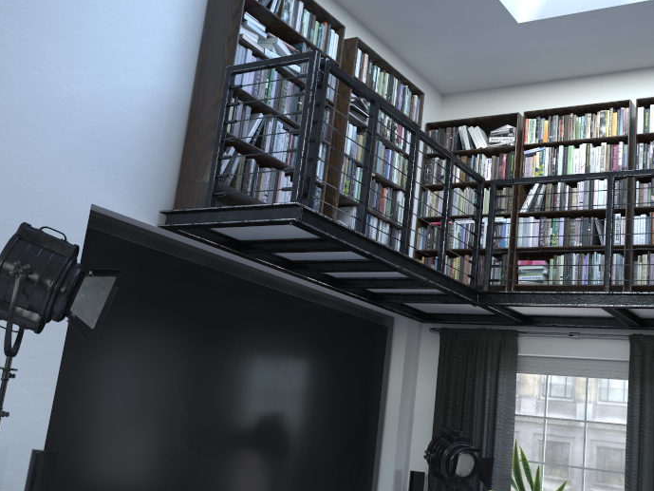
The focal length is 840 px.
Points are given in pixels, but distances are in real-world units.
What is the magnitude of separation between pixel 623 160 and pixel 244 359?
321 centimetres

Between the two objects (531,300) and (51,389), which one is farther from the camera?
(531,300)

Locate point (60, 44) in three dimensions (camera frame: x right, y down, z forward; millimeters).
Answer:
(-1316, -993, 4158)

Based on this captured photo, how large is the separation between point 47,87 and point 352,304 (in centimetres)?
312

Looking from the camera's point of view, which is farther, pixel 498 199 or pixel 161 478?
pixel 498 199

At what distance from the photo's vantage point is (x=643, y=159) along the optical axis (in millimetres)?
6200

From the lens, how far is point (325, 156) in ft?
18.2

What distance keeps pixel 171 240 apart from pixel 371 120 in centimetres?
136

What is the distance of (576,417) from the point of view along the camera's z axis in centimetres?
643

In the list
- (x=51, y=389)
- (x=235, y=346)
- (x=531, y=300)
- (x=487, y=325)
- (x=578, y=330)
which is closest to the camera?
(x=51, y=389)

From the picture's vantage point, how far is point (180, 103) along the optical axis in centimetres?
484

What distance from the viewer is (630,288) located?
600 centimetres

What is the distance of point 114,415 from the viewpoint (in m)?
4.55

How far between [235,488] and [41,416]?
5.54 feet

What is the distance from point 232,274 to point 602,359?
296cm

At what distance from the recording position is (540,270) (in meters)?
6.45

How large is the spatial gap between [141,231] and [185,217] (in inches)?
11.9

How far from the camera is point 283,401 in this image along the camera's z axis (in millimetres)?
5767

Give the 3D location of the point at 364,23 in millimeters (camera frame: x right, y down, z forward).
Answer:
(287, -1723, 6476)

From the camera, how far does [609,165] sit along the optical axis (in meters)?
6.35

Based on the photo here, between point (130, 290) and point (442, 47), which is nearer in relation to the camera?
point (130, 290)

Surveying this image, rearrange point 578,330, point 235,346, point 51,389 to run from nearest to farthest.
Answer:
point 51,389 < point 235,346 < point 578,330

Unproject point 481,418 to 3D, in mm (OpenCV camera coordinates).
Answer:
(1207, 1347, 6572)
